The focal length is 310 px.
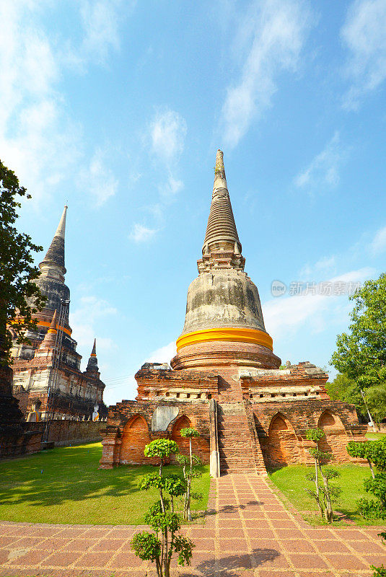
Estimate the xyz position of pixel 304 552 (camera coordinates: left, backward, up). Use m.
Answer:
(-1.79, -5.01, -4.22)

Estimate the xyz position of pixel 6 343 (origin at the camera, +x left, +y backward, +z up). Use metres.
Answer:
(6.41, -10.80, -1.90)

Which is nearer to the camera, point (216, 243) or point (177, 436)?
point (177, 436)

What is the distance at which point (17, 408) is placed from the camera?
17.2 m

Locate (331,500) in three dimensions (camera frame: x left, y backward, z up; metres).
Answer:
(-2.79, -6.31, -4.28)

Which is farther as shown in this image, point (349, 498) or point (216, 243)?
point (216, 243)

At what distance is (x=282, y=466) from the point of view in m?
11.7

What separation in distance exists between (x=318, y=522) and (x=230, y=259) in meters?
17.9

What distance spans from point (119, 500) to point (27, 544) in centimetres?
258

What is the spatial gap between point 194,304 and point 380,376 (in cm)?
1309

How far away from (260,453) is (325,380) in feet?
16.6

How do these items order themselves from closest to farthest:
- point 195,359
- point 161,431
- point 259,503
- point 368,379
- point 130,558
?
point 130,558, point 259,503, point 161,431, point 195,359, point 368,379

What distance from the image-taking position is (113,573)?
445cm

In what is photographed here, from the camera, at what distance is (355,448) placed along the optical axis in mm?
5582

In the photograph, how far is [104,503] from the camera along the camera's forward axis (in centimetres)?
741

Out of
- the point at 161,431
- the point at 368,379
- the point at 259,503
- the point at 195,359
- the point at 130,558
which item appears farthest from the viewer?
the point at 368,379

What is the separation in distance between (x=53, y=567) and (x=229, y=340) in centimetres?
1366

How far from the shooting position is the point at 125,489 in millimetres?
8508

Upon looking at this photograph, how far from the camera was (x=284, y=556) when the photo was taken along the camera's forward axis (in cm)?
487

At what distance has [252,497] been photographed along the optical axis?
7.81 metres

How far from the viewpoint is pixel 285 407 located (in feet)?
41.0

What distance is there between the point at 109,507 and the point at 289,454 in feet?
24.7
